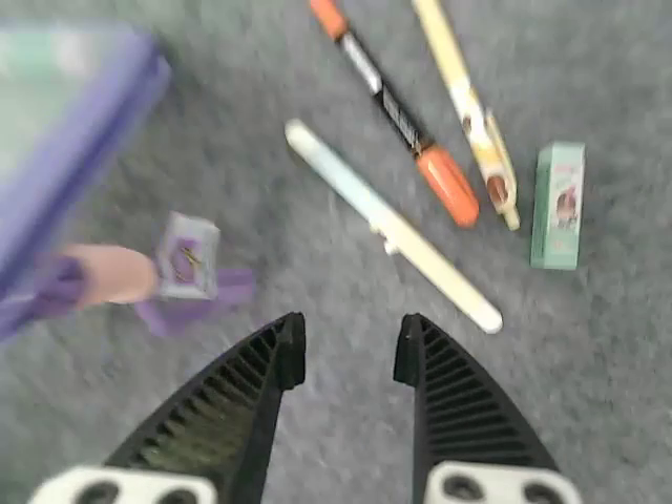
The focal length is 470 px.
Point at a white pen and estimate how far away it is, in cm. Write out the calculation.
Pixel: (390, 226)
Opposite edges: (285, 128), (497, 332)
Size in the image = √((497 - 285)² + (332 - 128)²) = 294 px
True size ≈ 14.8 cm
Depth = focal length × true size / size in the image = 470 × 14.8 / 294 = 23.7 cm
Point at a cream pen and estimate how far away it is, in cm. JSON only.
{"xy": [468, 114], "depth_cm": 23.3}
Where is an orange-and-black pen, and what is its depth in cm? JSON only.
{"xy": [394, 110], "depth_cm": 23.6}
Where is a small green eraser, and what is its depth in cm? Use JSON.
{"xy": [558, 205], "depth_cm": 22.7}
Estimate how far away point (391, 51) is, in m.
0.243
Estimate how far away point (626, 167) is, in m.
0.242
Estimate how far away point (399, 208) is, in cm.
24.1
